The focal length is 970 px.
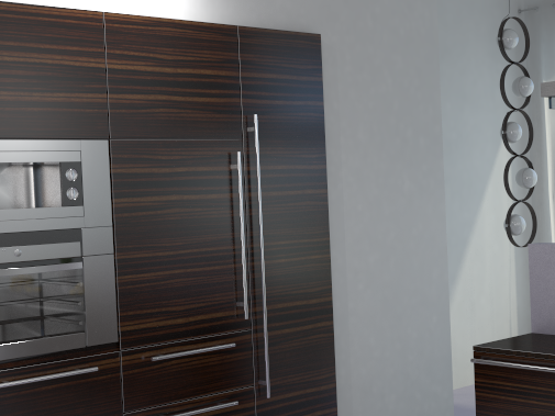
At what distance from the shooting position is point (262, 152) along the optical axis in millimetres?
5214

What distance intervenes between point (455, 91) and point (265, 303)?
3.30 meters

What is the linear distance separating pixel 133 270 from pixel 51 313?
466 millimetres

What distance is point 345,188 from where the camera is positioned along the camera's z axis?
5700 millimetres

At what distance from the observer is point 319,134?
5.49 m

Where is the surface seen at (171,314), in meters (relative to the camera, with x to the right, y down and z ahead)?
(-0.52, 0.53, 4.82)

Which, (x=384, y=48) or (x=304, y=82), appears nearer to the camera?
(x=304, y=82)

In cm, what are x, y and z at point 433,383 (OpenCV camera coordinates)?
(99, 112, 618)

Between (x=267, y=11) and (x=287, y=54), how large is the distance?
26 cm

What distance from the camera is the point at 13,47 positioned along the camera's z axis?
4305mm

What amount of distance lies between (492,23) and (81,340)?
4.95 metres

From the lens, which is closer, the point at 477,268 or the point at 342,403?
the point at 342,403

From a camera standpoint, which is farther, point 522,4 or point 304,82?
point 522,4

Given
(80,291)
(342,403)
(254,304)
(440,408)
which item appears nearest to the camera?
(80,291)

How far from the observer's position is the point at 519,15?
8300mm

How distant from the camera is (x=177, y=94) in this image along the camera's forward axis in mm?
4865

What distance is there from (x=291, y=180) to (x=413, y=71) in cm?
130

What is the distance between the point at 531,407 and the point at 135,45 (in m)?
2.50

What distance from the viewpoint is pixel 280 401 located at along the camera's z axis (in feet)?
17.3

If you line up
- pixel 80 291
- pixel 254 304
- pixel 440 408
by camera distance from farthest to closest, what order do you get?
pixel 440 408
pixel 254 304
pixel 80 291

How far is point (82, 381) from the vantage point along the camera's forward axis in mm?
4492

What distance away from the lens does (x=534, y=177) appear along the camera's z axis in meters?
7.15

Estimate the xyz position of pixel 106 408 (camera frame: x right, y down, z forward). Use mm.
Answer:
(-799, 939, 4566)
